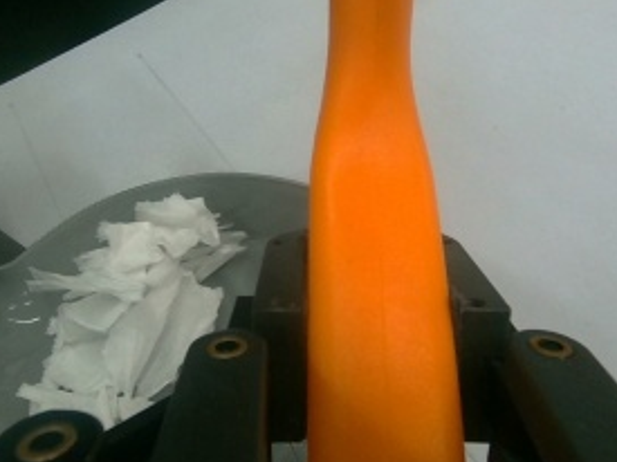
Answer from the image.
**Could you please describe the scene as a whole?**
A dark gripper is positioned around a smooth, bright orange object that resembles a handle. To the left, a pile of crumpled, torn white pieces resembling paper or tissue lies on a grey, rounded item. The background is mostly a plain, pale surface.

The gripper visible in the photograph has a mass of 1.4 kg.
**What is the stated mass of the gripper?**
The stated mass of the gripper is 1.4 kg.

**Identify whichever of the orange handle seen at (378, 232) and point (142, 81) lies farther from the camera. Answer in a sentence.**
In terms of distance to the camera, between the orange handle seen at (378, 232) and point (142, 81) the larger belongs to point (142, 81).

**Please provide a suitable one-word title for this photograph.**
Grasping

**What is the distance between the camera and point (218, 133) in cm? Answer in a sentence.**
Seen from the camera, point (218, 133) lies at a depth of 28.6 centimetres.

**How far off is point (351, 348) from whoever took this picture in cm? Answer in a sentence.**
Relative to the camera, point (351, 348) sits at a depth of 7.4 centimetres.

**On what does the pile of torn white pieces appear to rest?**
A grey, rounded dish or tray

